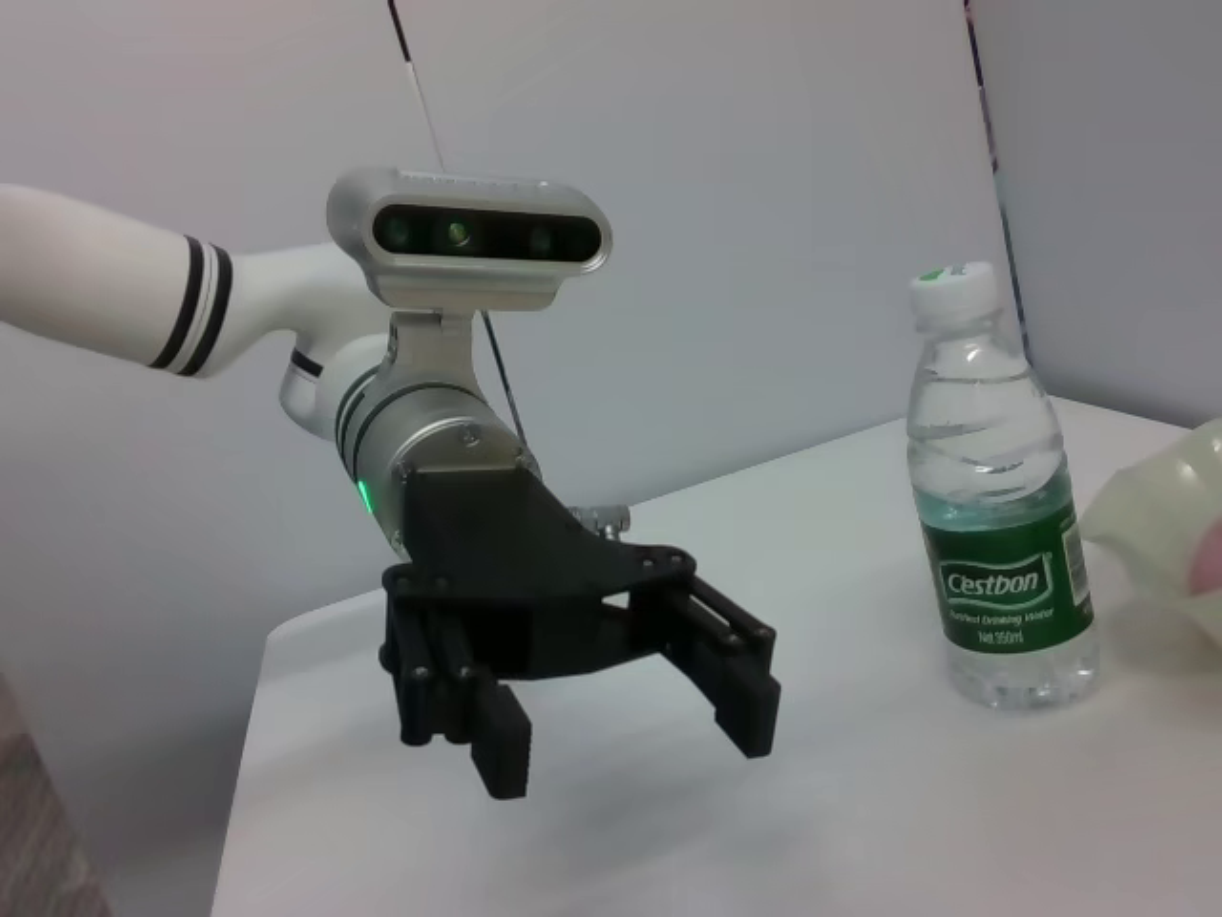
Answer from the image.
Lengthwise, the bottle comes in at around 179 millimeters.
